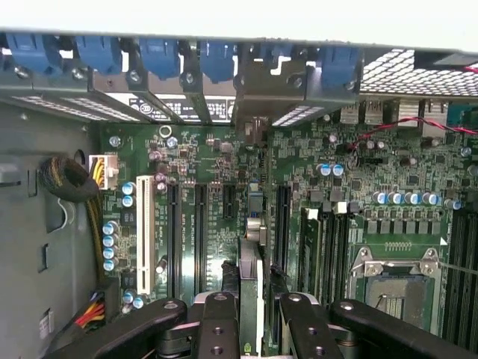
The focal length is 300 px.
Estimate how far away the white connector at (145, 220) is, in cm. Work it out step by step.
True size ≈ 8.6 cm
Endpoints: (145, 175), (145, 293)
Size in pixels = 293 - 175 = 118 px
Depth = focal length · true size / size in pixels = 300 · 8.6 / 118 = 21.9 cm
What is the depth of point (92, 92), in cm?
11.2
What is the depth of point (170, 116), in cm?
18.2
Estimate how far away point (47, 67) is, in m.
0.099
